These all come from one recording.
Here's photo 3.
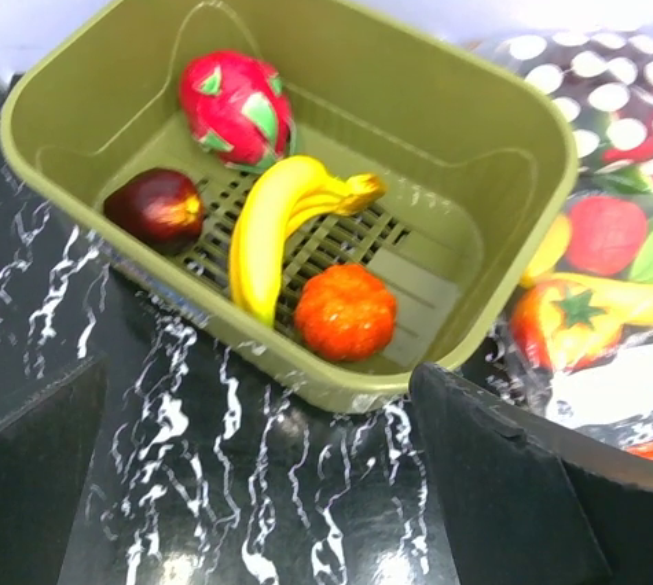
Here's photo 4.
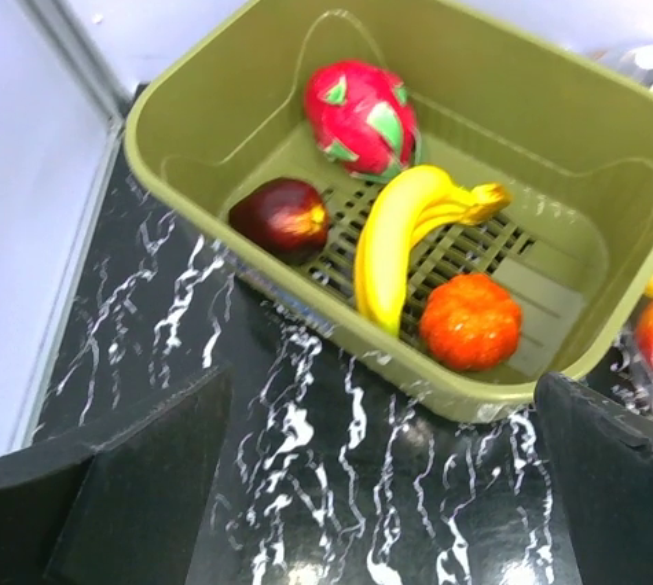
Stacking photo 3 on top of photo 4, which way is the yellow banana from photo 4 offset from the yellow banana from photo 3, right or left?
right
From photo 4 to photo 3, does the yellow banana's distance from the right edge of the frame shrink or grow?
grow
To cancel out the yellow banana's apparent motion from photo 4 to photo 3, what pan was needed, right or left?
left
